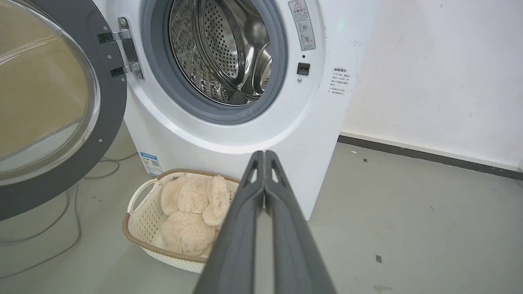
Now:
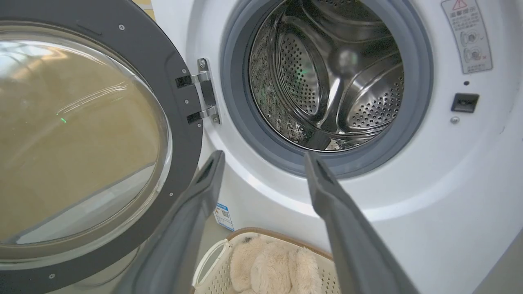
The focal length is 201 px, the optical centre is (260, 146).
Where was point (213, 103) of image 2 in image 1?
[135, 60]
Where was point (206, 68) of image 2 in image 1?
[126, 27]
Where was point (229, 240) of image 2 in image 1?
[158, 179]
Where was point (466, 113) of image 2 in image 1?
[304, 75]
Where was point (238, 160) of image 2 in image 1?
[163, 113]
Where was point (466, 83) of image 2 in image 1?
[303, 56]
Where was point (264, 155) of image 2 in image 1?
[185, 107]
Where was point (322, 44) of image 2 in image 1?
[240, 14]
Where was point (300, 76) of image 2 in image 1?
[221, 41]
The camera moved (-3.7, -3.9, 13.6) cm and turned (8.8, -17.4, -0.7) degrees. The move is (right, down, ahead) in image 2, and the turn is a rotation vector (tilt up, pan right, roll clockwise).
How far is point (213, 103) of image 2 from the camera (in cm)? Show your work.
Match in image 1: (135, 60)
Lens distortion: small
Without the rotation = (135, 60) rotated by (-8.8, 17.4, 0.7) degrees = (213, 102)
Parallax in y = 102 - 103 = -1 px, too small to triangulate
Estimated depth: about 43.4 cm
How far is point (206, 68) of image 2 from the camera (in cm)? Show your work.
Match in image 1: (126, 27)
Lens distortion: small
Without the rotation = (126, 27) rotated by (-8.8, 17.4, 0.7) degrees = (208, 77)
Parallax in y = 77 - 68 = 9 px, too small to triangulate
Estimated depth: about 40.1 cm
